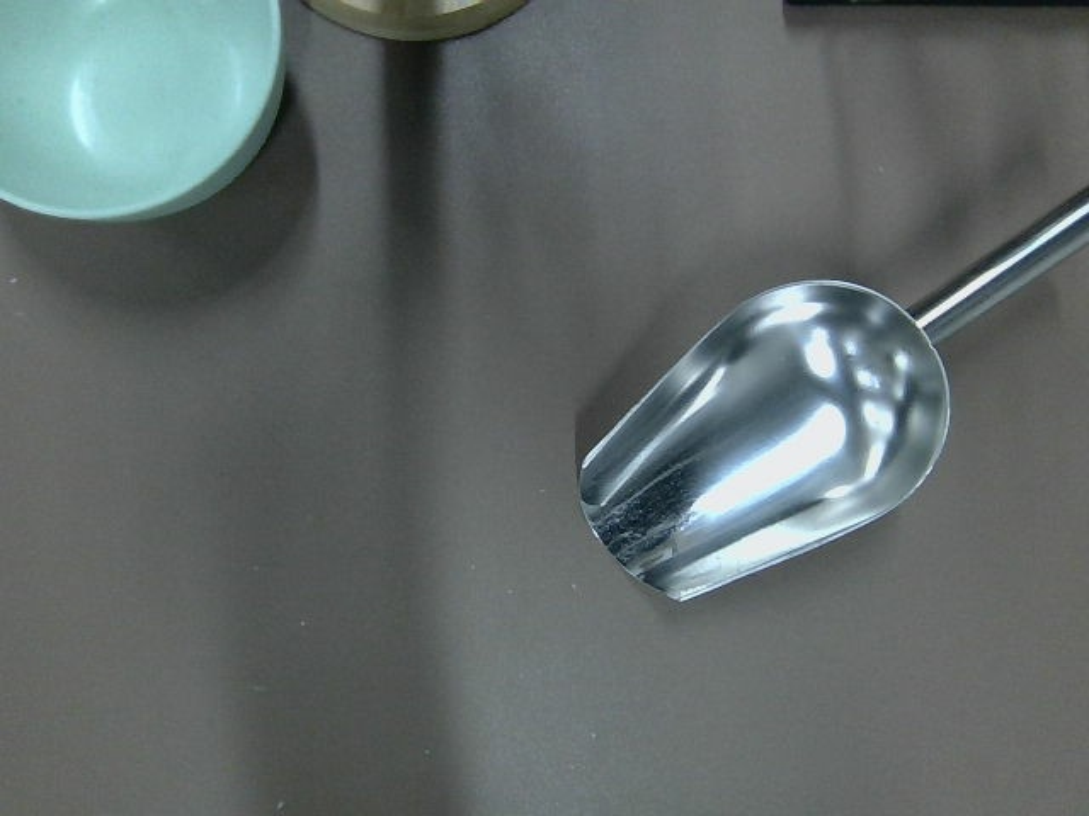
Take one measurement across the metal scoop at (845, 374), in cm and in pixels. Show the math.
True span ≈ 9.2 cm
Edge pixels: (806, 281), (900, 501)
Span in pixels = √((900 - 806)² + (501 - 281)²) = 239 px
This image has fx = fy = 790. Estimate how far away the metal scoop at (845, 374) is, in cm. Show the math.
Distance = focal length · true span / span in pixels = 790 · 9.2 / 239 = 30.4 cm
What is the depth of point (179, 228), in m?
0.335
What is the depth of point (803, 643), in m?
0.337
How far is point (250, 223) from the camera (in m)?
0.336
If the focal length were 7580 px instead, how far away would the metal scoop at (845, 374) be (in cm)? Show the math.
Distance = focal length · true span / span in pixels = 7580 · 9.2 / 239 = 291.8 cm
